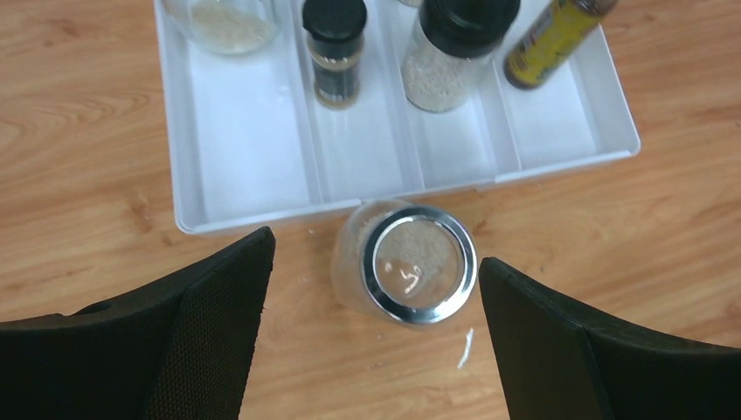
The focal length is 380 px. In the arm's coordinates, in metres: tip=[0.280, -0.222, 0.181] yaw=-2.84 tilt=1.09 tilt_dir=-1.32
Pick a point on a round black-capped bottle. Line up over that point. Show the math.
Round black-capped bottle: at (335, 17)
Spot straight below the gripper: (365, 271)
Error right in the picture ~ -0.024 m
Error up in the picture ~ 0.153 m
Picture right, in the arm's axes = (cos(yaw), sin(yaw)) = (cos(-2.84), sin(-2.84)) = (-0.955, -0.297)
Picture up, in the arm's axes = (-sin(yaw), cos(yaw)) = (0.297, -0.955)
Move = error right * picture right + error up * picture up = -0.024 * (-0.955, -0.297) + 0.153 * (0.297, -0.955) = (0.068, -0.139) m
Target = tip + move = (0.280, -0.222) + (0.068, -0.139) = (0.348, -0.361) m
Length of the move = sqrt(0.068**2 + (-0.139)**2) = 0.155 m
Lined up already (within 0.02 m)? 0.155 >= 0.02, so no
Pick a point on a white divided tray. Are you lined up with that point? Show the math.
White divided tray: at (279, 157)
Spot straight below the gripper: (365, 271)
Error right in the picture ~ -0.070 m
Error up in the picture ~ 0.100 m
Picture right, in the arm's axes = (cos(yaw), sin(yaw)) = (cos(-2.84), sin(-2.84)) = (-0.955, -0.297)
Picture up, in the arm's axes = (-sin(yaw), cos(yaw)) = (0.297, -0.955)
Move = error right * picture right + error up * picture up = -0.070 * (-0.955, -0.297) + 0.100 * (0.297, -0.955) = (0.097, -0.075) m
Target = tip + move = (0.280, -0.222) + (0.097, -0.075) = (0.377, -0.297) m
Length of the move = sqrt(0.097**2 + (-0.075)**2) = 0.123 m
Lined up (within 0.02 m)? 0.123 >= 0.02, so no
